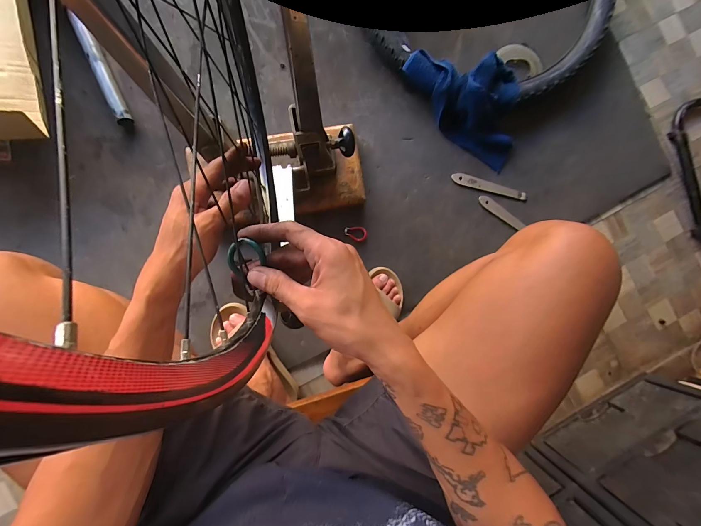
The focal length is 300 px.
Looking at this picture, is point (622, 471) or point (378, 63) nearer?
point (622, 471)

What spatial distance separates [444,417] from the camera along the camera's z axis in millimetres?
245

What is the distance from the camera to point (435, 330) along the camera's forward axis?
0.406m

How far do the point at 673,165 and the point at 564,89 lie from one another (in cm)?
38.5

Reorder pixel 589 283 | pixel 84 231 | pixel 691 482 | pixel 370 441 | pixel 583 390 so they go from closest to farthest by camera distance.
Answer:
pixel 589 283 < pixel 370 441 < pixel 691 482 < pixel 84 231 < pixel 583 390

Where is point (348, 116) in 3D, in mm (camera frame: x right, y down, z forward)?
(-6, -356, 729)

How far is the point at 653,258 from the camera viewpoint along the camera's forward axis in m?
0.805

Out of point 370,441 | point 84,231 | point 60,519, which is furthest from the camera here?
point 84,231

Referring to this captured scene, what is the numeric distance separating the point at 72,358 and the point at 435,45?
0.961 meters

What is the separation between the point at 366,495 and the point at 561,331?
0.266 metres

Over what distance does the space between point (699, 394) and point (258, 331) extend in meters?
0.980

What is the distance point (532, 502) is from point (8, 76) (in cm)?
110.2

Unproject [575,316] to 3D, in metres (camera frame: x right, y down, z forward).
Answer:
(0.241, 0.058, 0.321)

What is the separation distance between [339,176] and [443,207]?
0.276 m

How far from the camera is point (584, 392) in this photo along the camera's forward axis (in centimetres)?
77.8

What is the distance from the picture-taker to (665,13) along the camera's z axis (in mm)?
798

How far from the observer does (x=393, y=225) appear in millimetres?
743

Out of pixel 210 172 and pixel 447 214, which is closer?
pixel 210 172

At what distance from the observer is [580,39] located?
2.432 feet

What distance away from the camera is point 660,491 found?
0.528 meters

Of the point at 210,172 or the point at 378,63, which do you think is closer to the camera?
the point at 210,172

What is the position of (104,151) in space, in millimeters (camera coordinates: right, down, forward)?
(-562, -254, 682)

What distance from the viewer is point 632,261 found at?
0.808 meters
